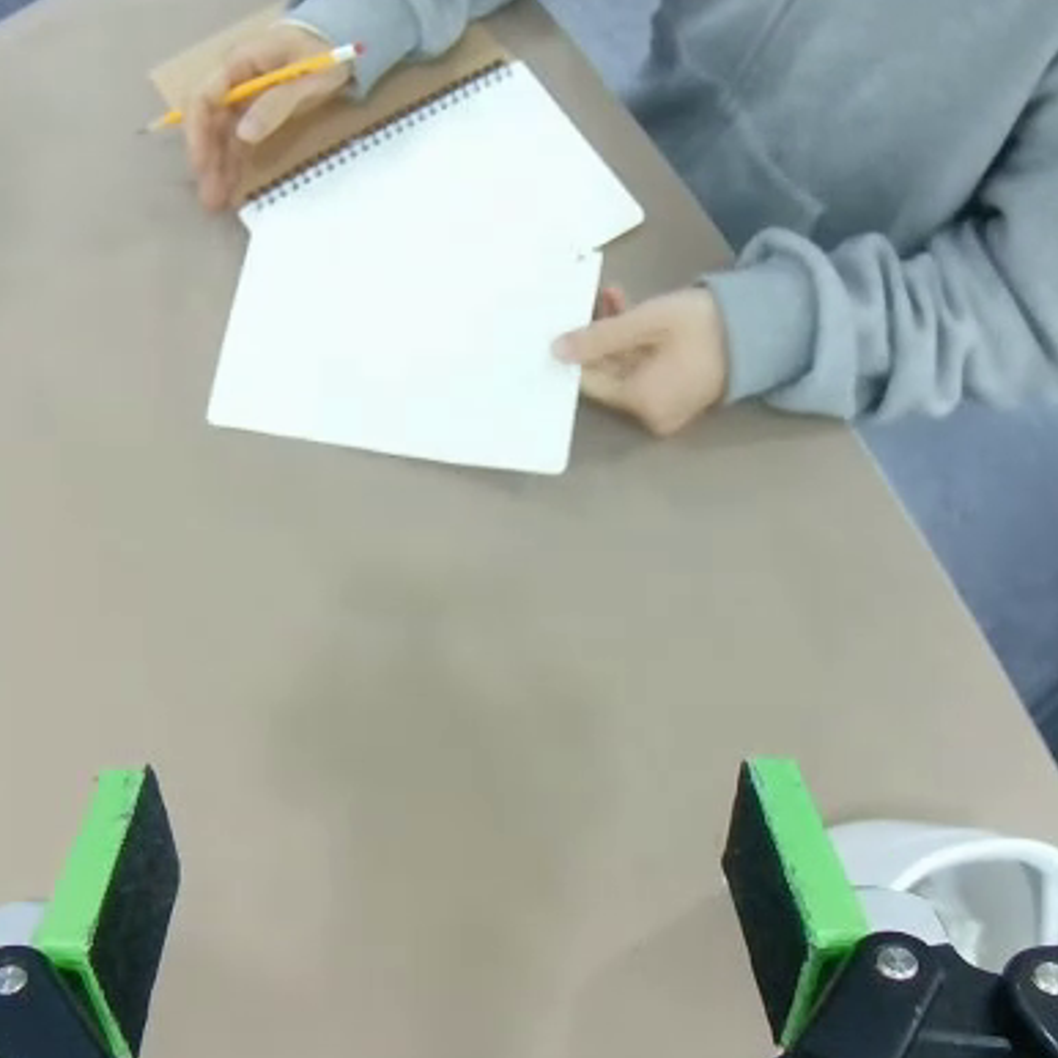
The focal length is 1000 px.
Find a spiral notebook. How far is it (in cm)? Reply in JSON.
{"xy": [423, 253], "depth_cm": 57.5}
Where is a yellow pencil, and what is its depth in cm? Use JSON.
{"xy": [338, 56], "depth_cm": 51.9}
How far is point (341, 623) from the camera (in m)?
0.536
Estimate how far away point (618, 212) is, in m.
0.592
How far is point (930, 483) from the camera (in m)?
1.555
